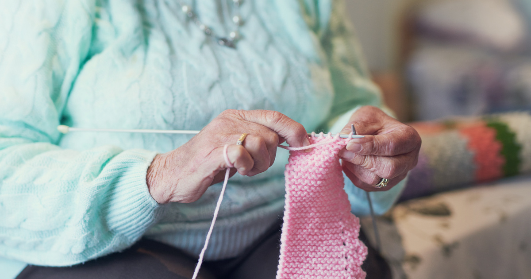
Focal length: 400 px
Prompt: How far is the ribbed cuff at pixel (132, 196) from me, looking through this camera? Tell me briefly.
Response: Looks like 0.326 meters.

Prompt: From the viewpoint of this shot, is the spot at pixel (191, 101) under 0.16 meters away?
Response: Nope

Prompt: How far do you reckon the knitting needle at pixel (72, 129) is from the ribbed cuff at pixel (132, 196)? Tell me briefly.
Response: Roughly 0.096 meters.

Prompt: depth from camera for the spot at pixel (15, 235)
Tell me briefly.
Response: About 0.340 meters.

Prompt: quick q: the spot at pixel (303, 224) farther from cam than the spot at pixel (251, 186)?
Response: Nope

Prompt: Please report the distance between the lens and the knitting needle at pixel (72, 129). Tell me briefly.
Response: About 0.366 meters.

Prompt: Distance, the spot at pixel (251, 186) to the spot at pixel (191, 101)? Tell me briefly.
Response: ~0.103 meters

